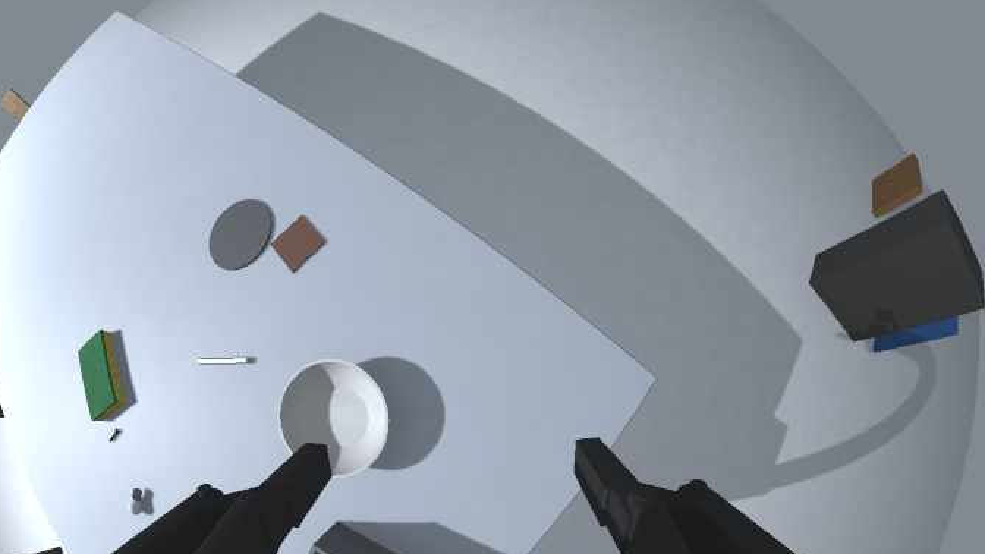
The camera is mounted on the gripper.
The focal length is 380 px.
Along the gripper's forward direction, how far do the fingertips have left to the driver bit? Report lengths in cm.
26.4

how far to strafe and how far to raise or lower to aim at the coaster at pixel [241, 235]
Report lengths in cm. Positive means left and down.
[29.1, -11.9]

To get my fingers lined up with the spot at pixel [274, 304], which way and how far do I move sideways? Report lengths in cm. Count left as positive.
22.6

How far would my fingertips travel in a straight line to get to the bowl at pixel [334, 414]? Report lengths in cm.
30.4

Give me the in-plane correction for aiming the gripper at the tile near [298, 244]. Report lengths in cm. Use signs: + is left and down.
[20.3, -10.2]

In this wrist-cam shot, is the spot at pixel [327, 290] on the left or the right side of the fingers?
left

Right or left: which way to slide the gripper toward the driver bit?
left

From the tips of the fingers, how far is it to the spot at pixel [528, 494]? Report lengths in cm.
30.0

